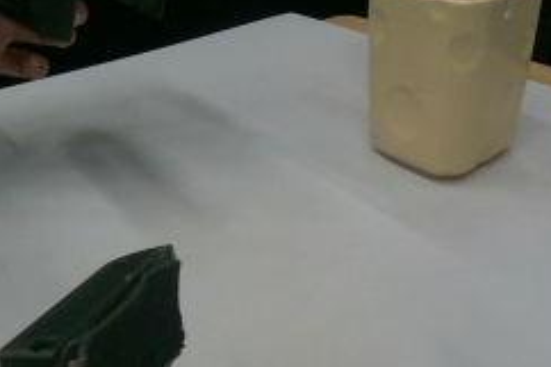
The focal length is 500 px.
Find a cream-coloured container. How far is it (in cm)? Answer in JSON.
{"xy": [449, 53], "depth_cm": 26.5}
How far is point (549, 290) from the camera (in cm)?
24.0
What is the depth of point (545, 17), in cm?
162.4
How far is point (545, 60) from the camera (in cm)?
171.0
